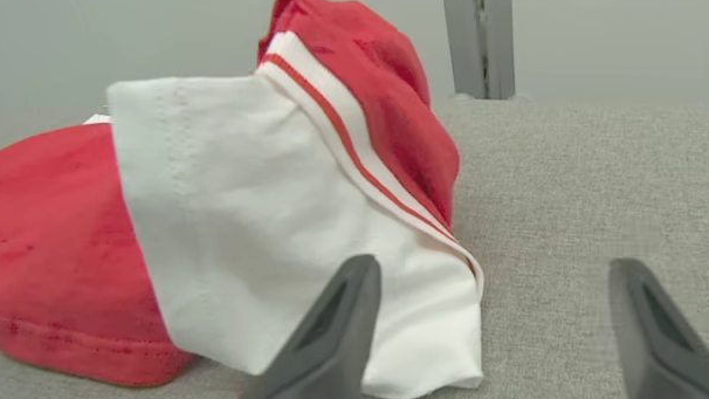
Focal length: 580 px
Given the sleeve near <252, 206> and the spot at <67, 254>, the farther one from the lens is the spot at <67, 254>.
Measured from the camera, the spot at <88, 43> is 88.7cm away.
From where the picture was taken, the spot at <635, 213> is about 24.9cm away.
For the spot at <293, 35> versus the spot at <517, 246>, closer to the camera is the spot at <293, 35>.
